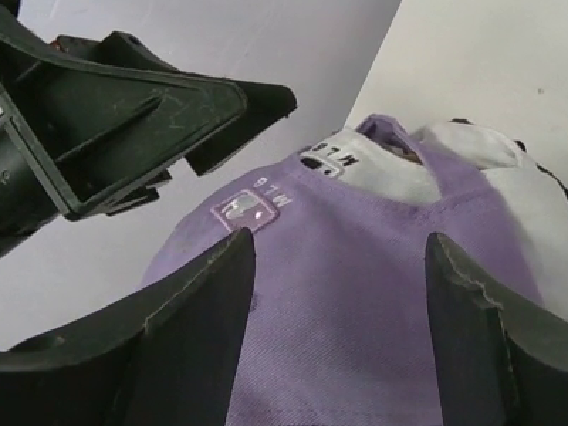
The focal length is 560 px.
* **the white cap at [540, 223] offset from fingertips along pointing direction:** 24 millimeters.
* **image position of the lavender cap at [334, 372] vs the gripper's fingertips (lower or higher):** Lower.
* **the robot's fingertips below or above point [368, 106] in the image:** Below.
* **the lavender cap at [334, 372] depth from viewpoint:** 159 millimeters.
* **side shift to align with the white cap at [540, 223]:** 65 millimeters right.
